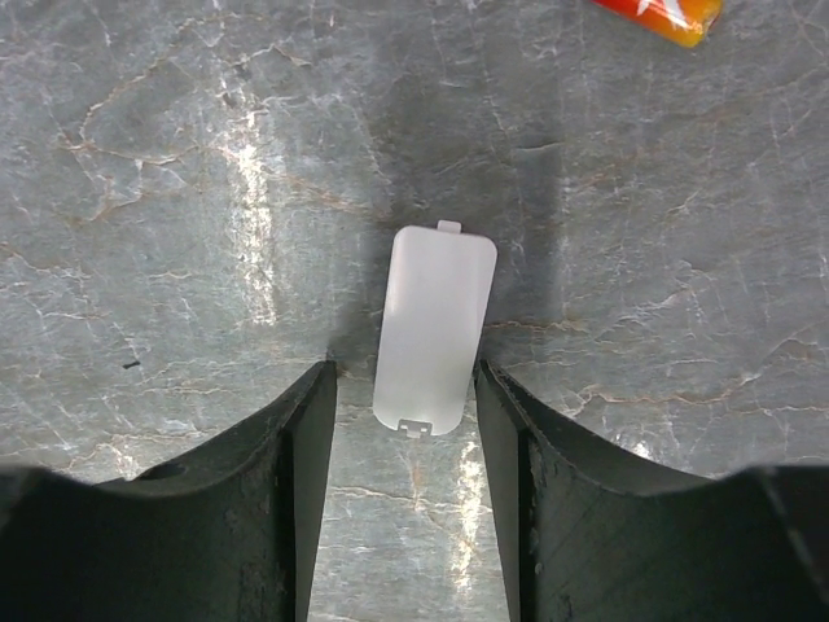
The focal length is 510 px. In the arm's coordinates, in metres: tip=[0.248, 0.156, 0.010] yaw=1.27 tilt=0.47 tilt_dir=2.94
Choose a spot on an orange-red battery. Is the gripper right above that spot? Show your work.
Orange-red battery: at (683, 22)
Where the gripper would land: (404, 373)
Offset right in the picture ≈ 0.059 m
Offset up in the picture ≈ 0.090 m
Picture right, in the arm's axes = (cos(yaw), sin(yaw)) = (cos(1.27), sin(1.27)) = (0.296, 0.955)
Picture up, in the arm's axes = (-sin(yaw), cos(yaw)) = (-0.955, 0.296)
Move = offset right × picture right + offset up × picture up = 0.059 × (0.296, 0.955) + 0.090 × (-0.955, 0.296) = (-0.068, 0.083) m
Goal = tip + move = (0.248, 0.156) + (-0.068, 0.083) = (0.180, 0.239) m
Distance to move = √((-0.068)² + 0.083²) = 0.107 m
Lined up (within 0.02 m)? 0.107 ≥ 0.02, so no
